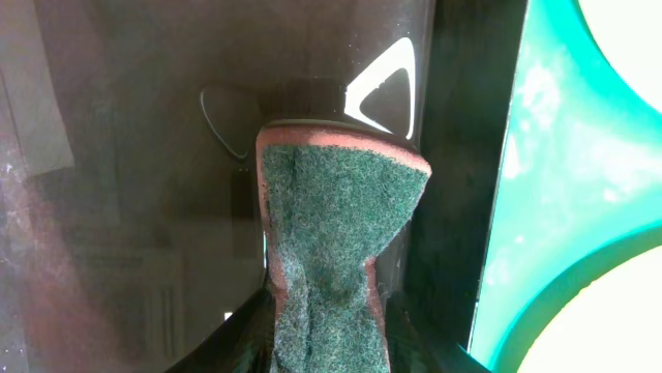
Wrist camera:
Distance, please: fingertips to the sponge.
1.4 in.
